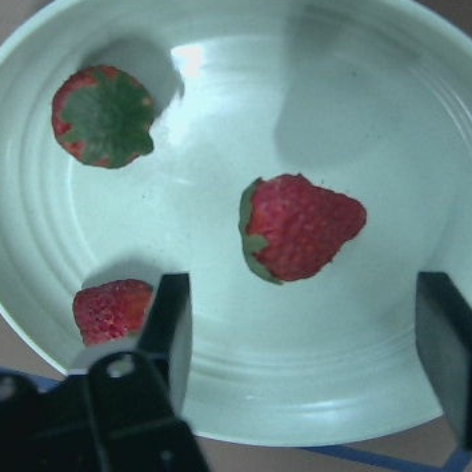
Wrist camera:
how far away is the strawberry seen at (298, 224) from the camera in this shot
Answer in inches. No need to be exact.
8 in
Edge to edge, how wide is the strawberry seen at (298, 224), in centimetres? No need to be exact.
4 cm
